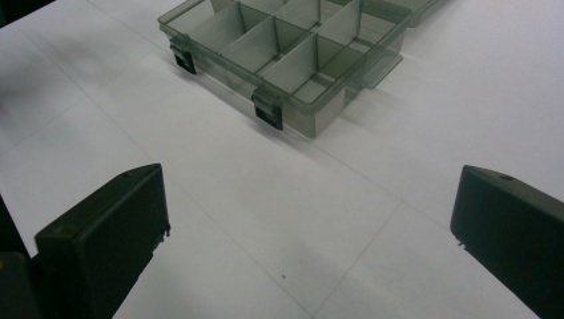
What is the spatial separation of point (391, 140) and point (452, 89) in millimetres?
73

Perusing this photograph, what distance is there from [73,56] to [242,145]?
0.27 metres

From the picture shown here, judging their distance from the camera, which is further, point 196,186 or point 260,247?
point 196,186

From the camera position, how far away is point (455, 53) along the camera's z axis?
25.5cm

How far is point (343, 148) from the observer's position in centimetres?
21.9

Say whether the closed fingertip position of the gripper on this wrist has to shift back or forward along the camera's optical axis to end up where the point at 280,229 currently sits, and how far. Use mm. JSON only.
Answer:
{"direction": "forward", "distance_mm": 81}

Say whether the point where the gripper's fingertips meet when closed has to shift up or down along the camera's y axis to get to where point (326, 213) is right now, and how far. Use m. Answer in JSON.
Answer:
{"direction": "down", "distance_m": 0.030}

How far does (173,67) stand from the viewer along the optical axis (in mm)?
305

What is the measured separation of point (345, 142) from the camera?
222 mm

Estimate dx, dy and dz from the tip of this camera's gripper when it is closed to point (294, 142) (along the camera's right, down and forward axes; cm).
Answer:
(0.2, -1.9, 11.7)

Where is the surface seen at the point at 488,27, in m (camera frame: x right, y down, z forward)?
(0.193, -0.123, 0.267)

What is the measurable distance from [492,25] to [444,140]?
0.15 meters

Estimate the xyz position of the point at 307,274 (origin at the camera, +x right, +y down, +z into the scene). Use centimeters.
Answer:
(1.6, 7.0, 17.6)

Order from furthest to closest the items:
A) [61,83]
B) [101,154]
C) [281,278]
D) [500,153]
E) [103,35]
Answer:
[103,35], [61,83], [101,154], [500,153], [281,278]

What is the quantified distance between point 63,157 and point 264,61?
0.666ft

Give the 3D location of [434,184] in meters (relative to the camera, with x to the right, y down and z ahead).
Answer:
(0.103, 0.017, 0.194)

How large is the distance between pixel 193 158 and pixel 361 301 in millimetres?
160

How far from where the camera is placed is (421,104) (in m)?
0.23

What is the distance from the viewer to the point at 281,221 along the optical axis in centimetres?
19.7

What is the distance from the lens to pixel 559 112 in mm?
209

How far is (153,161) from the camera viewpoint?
241 mm

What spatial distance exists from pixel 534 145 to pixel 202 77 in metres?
0.28

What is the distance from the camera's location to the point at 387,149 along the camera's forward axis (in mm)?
213

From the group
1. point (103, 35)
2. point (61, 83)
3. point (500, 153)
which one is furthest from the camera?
point (103, 35)

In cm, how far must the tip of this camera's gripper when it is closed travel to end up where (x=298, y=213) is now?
9.1

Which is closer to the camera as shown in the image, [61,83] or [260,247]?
[260,247]
